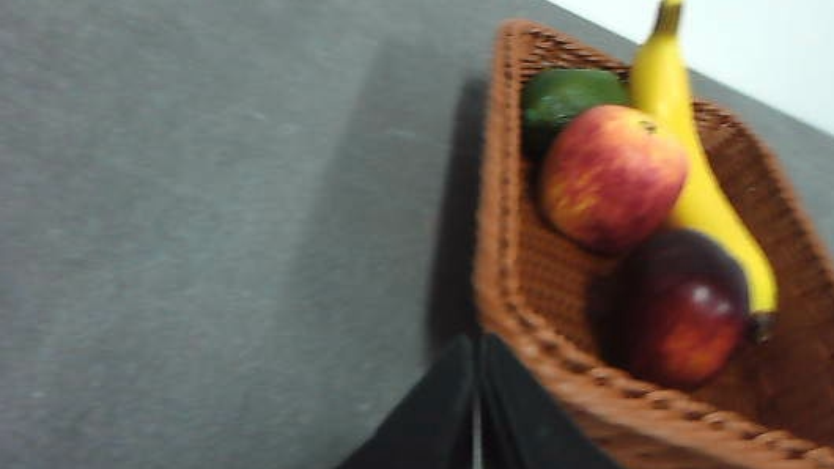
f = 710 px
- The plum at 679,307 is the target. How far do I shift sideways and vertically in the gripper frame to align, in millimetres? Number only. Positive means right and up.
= 78, -73
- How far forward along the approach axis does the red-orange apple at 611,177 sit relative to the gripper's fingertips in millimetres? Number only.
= 212
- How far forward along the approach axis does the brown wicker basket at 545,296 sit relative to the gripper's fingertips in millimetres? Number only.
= 184
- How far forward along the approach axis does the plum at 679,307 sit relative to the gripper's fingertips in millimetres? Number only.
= 142
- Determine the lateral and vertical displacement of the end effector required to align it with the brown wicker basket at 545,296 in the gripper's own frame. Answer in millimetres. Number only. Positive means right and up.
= 30, -91
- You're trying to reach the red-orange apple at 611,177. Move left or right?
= right
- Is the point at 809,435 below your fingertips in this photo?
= yes
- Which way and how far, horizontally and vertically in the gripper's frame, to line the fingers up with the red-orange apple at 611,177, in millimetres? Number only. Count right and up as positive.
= 62, -43
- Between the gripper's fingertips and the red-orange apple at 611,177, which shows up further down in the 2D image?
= the gripper's fingertips
